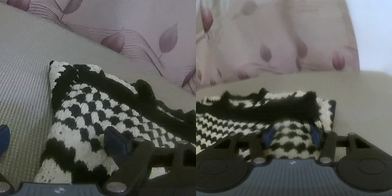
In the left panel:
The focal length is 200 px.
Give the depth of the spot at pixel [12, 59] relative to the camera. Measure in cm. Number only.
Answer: 23.6
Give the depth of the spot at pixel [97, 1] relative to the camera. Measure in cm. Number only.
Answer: 41.1
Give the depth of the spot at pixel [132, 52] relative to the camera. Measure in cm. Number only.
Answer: 51.5
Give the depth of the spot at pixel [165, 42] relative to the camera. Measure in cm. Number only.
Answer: 50.9
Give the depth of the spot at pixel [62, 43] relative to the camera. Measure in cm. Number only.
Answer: 36.4
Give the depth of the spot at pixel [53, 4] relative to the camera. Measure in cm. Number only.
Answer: 42.4
